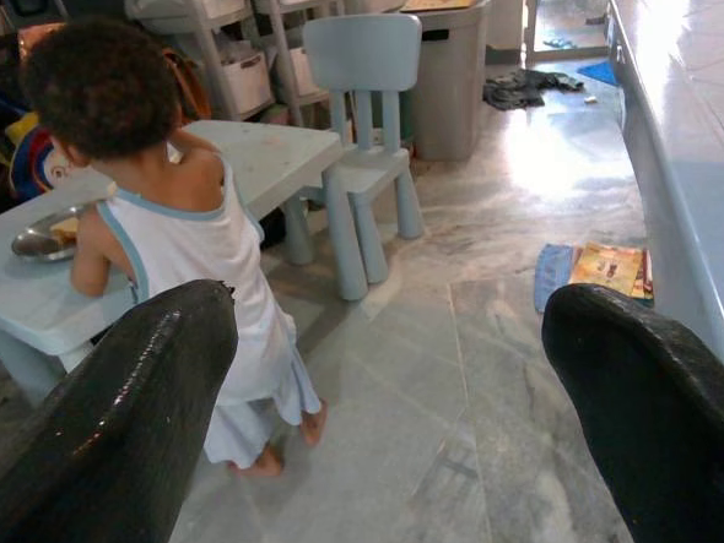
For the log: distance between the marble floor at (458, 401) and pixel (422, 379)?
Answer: It's about 9.6 centimetres.
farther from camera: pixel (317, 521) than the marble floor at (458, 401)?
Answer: nope
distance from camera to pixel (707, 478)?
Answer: Pixel (707, 478) sits about 6.3 centimetres away.
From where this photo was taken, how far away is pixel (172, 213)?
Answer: Roughly 62.3 centimetres.
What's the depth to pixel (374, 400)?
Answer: Looks like 107.3 centimetres.
